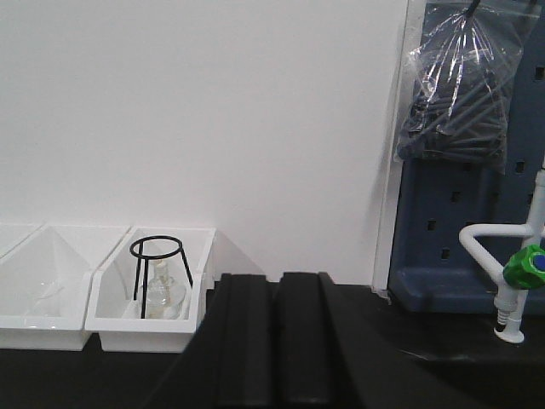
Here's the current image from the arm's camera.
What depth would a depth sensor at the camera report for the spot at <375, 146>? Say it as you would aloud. thirty inches
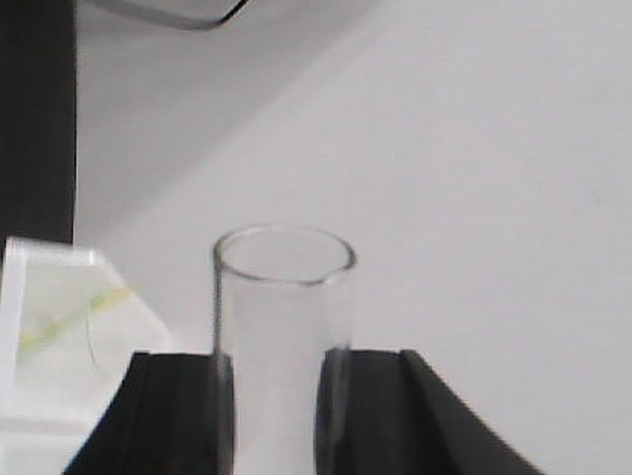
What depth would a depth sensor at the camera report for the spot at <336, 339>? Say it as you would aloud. five inches
